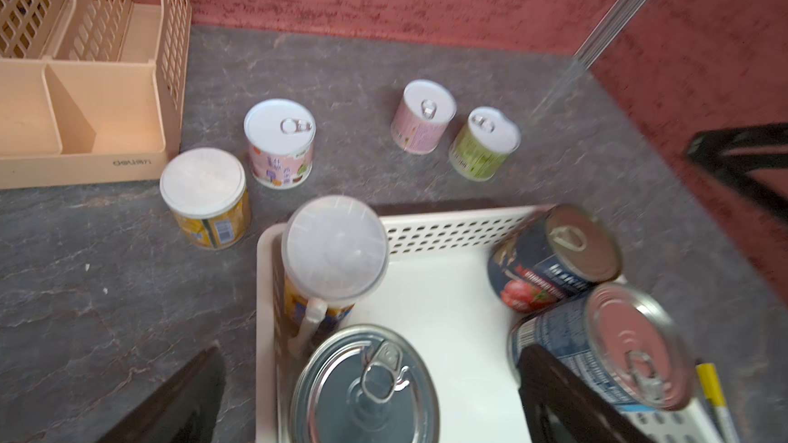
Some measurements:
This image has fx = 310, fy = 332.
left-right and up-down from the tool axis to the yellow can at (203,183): Left by 0.144 m, down by 0.028 m.
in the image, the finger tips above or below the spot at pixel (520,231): Below.
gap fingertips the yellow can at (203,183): 0.229 m.
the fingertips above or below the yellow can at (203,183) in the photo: Below.
